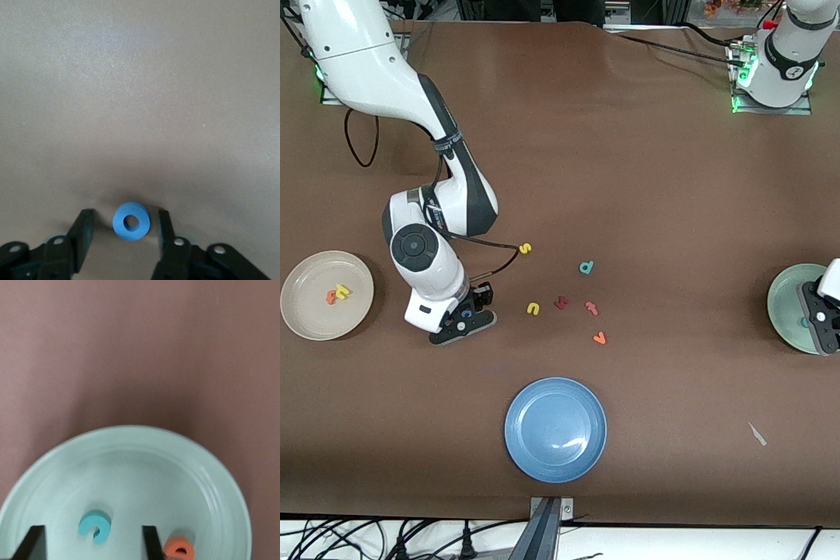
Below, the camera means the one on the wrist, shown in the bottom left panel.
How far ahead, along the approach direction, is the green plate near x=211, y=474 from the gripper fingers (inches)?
3.4 in along the approach axis.
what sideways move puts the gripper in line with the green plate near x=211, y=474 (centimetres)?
Something like 8.5 cm to the right.
